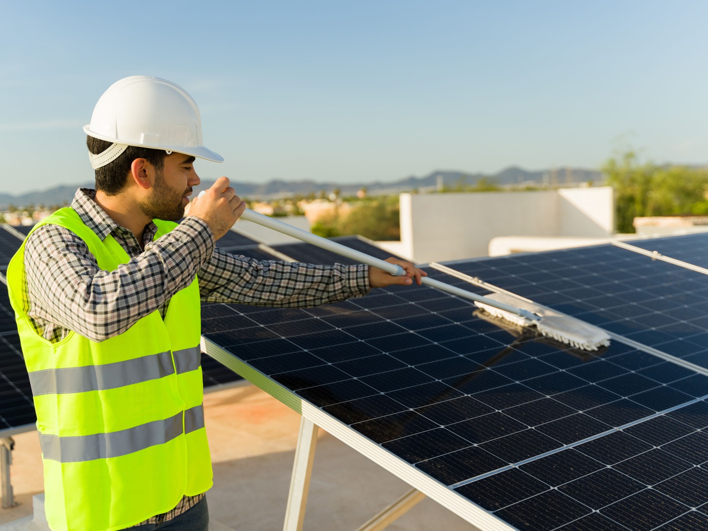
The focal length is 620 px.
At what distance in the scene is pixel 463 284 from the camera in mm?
6002

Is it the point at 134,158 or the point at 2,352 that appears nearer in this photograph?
the point at 134,158

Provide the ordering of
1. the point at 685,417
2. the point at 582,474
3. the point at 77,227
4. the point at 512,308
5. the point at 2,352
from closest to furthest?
the point at 77,227, the point at 582,474, the point at 685,417, the point at 512,308, the point at 2,352

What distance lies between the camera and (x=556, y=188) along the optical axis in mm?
33293

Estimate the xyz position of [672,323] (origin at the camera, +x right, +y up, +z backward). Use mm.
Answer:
(2854, -522, -5538)

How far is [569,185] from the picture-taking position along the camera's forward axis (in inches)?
1938

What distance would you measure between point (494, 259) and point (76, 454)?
18.0 ft

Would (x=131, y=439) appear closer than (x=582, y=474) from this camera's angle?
Yes

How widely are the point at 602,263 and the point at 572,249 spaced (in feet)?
2.05

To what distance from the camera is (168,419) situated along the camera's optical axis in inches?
106

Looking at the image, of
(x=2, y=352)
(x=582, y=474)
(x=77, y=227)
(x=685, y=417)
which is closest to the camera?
(x=77, y=227)

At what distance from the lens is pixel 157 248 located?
2161 mm

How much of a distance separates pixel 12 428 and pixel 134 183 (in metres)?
4.78

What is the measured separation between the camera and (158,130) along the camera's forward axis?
2.52 m

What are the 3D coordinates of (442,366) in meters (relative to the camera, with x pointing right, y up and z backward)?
(0.59, -0.67, -4.12)

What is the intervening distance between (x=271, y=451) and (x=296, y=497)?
575cm

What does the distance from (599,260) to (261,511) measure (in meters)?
5.16

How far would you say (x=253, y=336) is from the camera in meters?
4.28

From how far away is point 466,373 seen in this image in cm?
403

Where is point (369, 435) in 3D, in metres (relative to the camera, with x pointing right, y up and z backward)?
(0.08, -0.86, -3.13)

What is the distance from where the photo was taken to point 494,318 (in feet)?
16.9

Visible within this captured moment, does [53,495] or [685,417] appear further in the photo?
[685,417]

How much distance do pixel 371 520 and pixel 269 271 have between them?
7.22 ft
